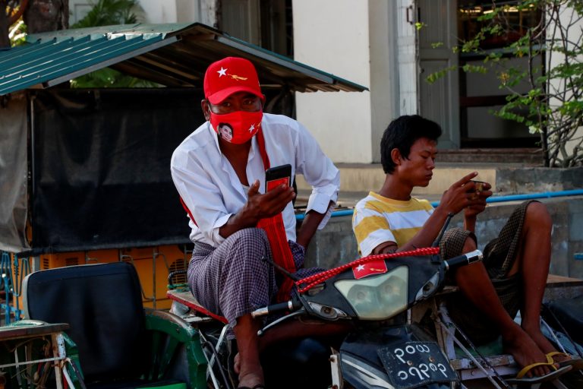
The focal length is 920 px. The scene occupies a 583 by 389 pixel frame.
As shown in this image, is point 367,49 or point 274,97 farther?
point 367,49

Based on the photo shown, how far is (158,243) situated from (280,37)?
8.02m

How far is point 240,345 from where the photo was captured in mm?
3729

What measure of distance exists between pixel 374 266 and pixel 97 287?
1597 mm

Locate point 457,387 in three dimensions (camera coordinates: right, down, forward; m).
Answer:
(0.62, 0.72, 3.46)

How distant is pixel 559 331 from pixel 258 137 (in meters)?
1.69

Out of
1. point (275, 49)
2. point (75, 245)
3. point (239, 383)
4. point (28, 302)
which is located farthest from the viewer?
point (275, 49)

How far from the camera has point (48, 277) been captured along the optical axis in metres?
4.38

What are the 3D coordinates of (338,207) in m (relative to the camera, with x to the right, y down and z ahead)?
(0.40, 0.10, 7.69)

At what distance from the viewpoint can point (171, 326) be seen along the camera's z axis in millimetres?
4227

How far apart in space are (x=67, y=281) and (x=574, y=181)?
5074 millimetres

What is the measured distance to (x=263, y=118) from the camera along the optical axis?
14.6 ft

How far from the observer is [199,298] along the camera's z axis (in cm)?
416

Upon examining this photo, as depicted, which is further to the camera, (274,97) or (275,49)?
(275,49)

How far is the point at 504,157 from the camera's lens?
1007 centimetres

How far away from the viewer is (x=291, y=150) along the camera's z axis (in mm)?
4473

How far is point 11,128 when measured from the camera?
687cm

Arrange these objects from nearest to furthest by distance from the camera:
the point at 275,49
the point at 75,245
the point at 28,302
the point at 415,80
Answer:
1. the point at 28,302
2. the point at 75,245
3. the point at 415,80
4. the point at 275,49

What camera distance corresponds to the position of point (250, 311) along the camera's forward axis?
371cm

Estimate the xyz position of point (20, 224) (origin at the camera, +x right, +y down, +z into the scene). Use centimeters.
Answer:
(-199, 22, 676)

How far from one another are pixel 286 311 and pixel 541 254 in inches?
48.8

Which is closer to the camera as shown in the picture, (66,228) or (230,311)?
(230,311)

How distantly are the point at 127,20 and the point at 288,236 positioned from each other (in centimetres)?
943
